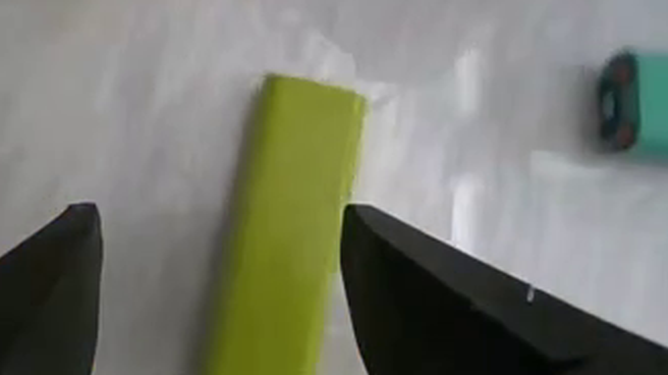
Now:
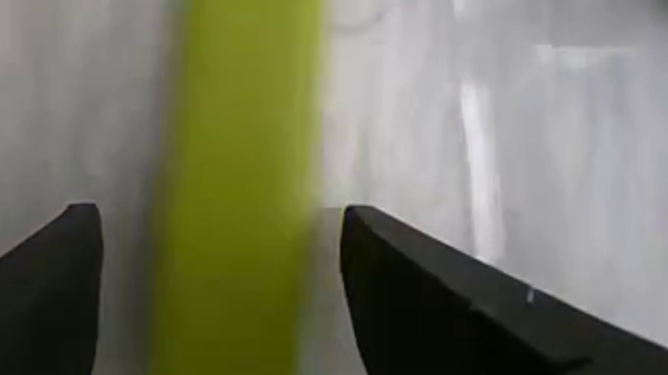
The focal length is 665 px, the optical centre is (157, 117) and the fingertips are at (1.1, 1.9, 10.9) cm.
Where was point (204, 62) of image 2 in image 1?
[270, 151]
